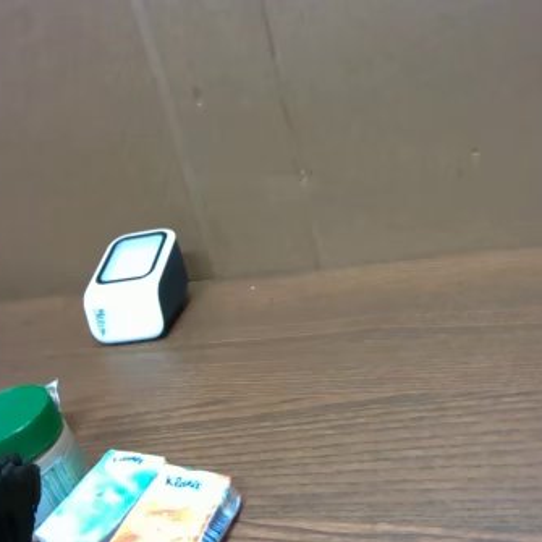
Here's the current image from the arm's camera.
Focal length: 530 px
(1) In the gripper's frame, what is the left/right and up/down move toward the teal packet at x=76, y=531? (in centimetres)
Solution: left by 13.8 centimetres; down by 18.8 centimetres
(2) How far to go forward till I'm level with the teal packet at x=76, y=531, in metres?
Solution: 0.148 metres
